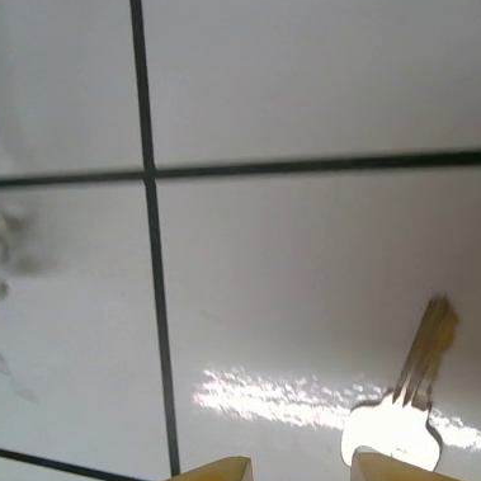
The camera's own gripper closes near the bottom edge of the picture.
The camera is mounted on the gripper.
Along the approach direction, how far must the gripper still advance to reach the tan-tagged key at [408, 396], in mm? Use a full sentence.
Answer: Counting only the direction the gripper points, the tan-tagged key at [408, 396] is ahead of the jaw tips by 34 millimeters.
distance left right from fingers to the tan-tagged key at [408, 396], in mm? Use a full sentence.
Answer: The horizontal offset in the image from the tool tip to the tan-tagged key at [408, 396] is 28 millimeters right.
